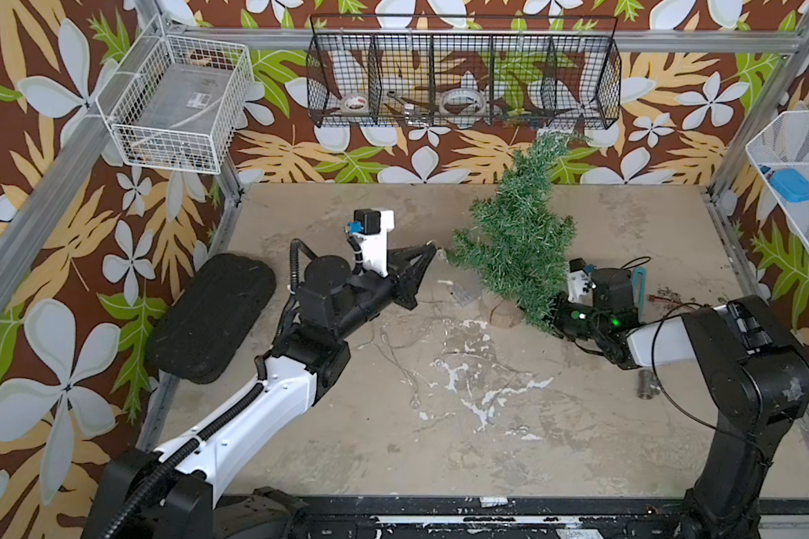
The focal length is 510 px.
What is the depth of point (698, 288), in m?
1.061
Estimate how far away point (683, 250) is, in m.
1.140
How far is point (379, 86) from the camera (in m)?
1.018
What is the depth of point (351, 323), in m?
0.668
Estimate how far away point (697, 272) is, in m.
1.085
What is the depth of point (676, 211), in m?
1.218
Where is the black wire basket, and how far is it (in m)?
(397, 72), 1.018 m
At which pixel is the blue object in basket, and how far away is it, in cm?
(787, 181), 87.9 cm
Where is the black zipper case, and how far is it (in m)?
(211, 288), 0.978 m
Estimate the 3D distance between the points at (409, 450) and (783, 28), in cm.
103.4
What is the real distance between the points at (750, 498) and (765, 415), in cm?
16.7
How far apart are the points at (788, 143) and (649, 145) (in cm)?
27.2
